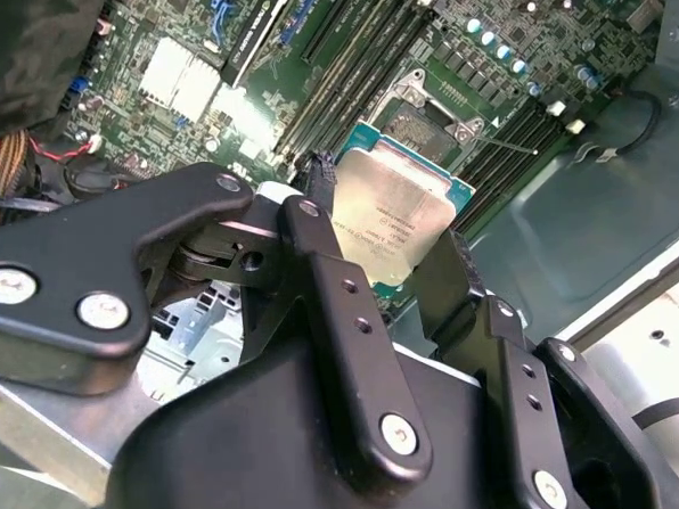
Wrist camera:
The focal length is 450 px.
In terms of distance to the camera, between the surface at column 410, row 333 and the surface at column 141, row 317 the larger belongs to the surface at column 410, row 333.
A string stretched from the surface at column 438, row 186 to the surface at column 498, row 276 would measure nineteen centimetres.
From the lens, the surface at column 438, row 186 is about fifteen centimetres away.
In this image, the depth of the surface at column 283, row 114 is roughly thirty-two centimetres.
When the surface at column 105, row 466 and the surface at column 469, row 257 are compared by distance to the camera, the closer is the surface at column 105, row 466.
A string stretched from the surface at column 141, row 317 to the surface at column 105, row 466 would measure two centimetres.
